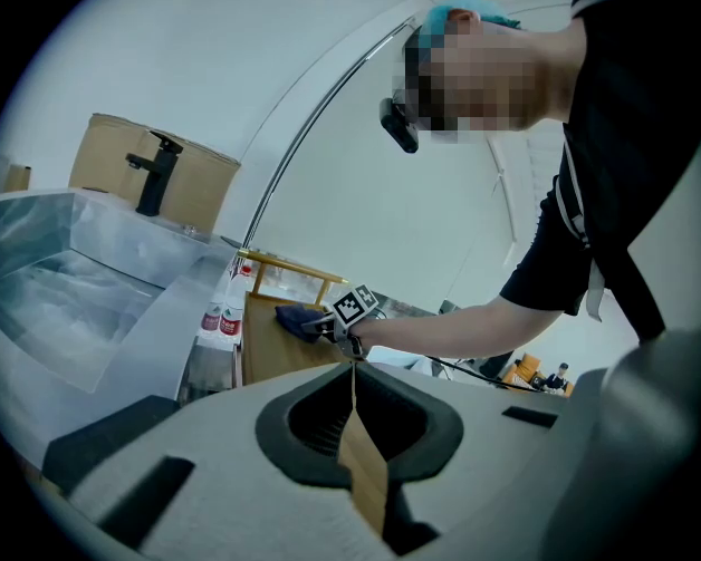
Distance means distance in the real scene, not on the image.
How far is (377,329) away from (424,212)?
101.9 centimetres

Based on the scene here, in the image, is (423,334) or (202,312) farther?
(423,334)

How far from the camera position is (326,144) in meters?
0.628

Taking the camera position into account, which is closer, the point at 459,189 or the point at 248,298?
the point at 248,298

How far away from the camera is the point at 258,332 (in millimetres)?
359

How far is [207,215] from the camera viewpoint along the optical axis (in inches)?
14.32

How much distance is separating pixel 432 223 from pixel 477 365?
3.348m

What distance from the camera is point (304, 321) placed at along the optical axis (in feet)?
1.397

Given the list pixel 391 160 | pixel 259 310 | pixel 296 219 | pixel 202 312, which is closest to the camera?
pixel 202 312

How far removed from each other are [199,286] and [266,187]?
1.988 feet

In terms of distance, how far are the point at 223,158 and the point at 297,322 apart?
48.9 cm

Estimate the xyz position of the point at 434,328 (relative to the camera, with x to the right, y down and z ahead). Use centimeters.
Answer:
(16.0, 9.1, 29.4)

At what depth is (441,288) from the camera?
1.538 metres

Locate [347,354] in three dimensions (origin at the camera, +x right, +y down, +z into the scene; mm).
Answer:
(-7, 179, 390)

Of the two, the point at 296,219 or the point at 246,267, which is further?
the point at 296,219

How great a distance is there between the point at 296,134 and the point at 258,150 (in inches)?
12.66

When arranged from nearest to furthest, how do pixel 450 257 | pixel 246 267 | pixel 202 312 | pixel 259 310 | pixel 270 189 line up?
pixel 202 312
pixel 259 310
pixel 246 267
pixel 270 189
pixel 450 257

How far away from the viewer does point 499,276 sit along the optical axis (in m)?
2.590

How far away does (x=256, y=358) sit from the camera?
28.9 cm

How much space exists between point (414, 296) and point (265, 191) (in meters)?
1.265

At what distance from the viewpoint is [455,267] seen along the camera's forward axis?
1.543 meters

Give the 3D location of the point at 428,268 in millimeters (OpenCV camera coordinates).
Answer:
(634, -100, 1304)

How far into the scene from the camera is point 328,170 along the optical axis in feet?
2.237
